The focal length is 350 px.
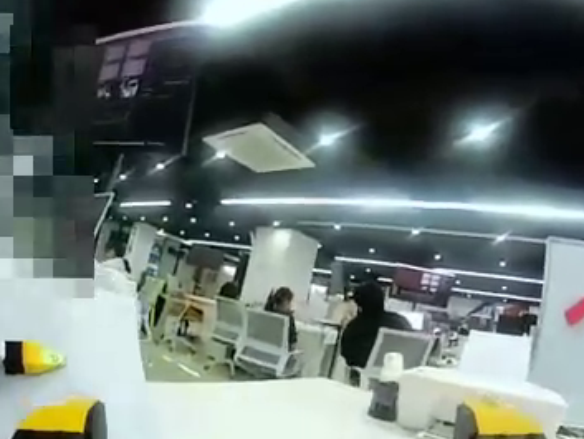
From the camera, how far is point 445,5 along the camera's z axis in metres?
1.806

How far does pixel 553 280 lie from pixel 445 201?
3353mm

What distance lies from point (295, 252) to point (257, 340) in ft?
8.692

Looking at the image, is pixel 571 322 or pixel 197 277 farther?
pixel 197 277

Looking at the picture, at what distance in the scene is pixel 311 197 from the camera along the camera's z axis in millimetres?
4941

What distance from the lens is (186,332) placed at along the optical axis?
14.341 ft

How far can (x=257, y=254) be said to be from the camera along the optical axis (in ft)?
17.824

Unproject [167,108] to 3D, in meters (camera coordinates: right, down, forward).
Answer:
(-0.281, -0.260, 0.740)

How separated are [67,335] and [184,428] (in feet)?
0.973

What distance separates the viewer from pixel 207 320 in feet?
14.119

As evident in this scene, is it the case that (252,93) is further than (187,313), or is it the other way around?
(187,313)

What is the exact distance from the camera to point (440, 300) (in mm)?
3021

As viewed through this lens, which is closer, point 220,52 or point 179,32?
point 179,32

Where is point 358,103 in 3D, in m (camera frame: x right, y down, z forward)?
(0.598, -1.054, 3.001)

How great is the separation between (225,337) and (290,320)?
112.2 cm

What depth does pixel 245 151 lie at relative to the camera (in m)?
3.687

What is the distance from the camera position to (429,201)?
4116 mm

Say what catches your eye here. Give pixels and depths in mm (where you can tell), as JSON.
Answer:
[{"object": "table", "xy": [311, 421], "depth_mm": 670}, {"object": "white box", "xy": [464, 396]}, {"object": "dark cup", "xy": [384, 400], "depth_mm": 783}]
